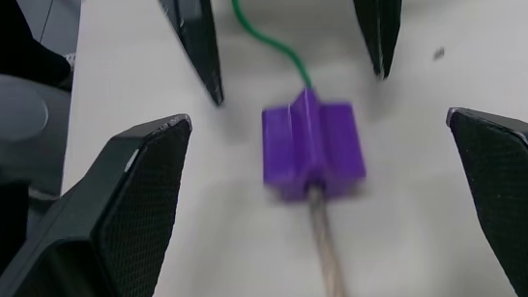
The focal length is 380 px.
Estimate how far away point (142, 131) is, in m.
0.081
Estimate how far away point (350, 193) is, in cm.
14.4
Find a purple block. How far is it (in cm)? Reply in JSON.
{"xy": [310, 142], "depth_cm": 13.4}
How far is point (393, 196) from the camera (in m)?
0.141
